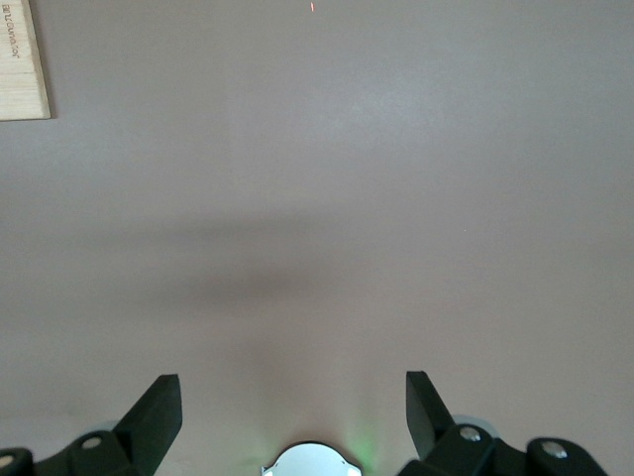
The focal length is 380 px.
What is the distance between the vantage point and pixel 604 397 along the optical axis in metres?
0.682

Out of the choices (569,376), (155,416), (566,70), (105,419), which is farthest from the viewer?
(105,419)

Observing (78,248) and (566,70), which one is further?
(78,248)

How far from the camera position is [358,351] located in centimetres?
67.6

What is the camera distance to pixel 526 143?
0.592 metres

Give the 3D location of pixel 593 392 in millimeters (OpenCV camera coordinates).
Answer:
(491, 273, 680)

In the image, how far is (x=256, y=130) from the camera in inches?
23.60

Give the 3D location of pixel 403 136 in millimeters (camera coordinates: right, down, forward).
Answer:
(131, -160, 595)

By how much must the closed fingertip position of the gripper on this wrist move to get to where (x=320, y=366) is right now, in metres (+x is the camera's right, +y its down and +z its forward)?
(0.012, 0.167, 0.521)

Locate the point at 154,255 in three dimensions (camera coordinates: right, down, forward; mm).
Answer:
(-280, 27, 648)

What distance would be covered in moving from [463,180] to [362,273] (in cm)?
22.0

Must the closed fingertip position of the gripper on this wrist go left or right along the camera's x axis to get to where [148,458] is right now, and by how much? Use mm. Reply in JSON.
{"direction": "left", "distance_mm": 44}

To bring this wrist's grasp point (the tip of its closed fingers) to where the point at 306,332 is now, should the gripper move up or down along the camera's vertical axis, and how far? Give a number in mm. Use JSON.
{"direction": "down", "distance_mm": 103}

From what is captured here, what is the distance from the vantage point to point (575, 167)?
1.962 feet

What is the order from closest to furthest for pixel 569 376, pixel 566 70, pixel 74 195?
pixel 566 70 → pixel 74 195 → pixel 569 376

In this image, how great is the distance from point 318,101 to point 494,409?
62.1 centimetres

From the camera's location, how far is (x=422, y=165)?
23.79 inches

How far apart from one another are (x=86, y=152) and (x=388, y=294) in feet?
1.795

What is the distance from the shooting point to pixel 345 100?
58.6 centimetres

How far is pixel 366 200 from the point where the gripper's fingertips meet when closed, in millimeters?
479

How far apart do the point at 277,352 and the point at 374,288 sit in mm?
208

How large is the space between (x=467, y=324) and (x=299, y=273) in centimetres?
30.2

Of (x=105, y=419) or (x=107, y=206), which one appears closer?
(x=107, y=206)

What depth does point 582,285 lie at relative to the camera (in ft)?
2.093

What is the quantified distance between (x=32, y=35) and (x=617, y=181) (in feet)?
3.053

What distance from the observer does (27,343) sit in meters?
0.690
